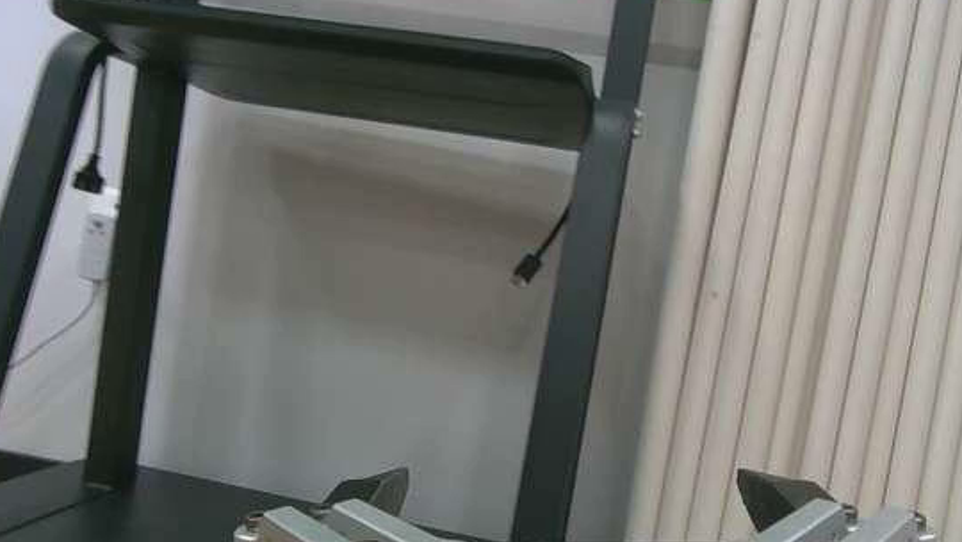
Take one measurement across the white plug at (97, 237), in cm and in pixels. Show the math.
Real size ≈ 12.7 cm
Edge pixels: (90, 280), (106, 187)
Apparent size = √((106 - 90)² + (280 - 187)²) = 94 px
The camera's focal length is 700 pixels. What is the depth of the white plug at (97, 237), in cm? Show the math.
Distance from the camera = focal length × real size / apparent size = 700 × 12.7 / 94 = 94.6 cm
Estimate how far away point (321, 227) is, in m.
0.893
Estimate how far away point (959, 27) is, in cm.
67.6
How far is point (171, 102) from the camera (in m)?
0.786
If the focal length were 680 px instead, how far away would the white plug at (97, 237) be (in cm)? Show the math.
Distance from the camera = focal length × real size / apparent size = 680 × 12.7 / 94 = 91.9 cm
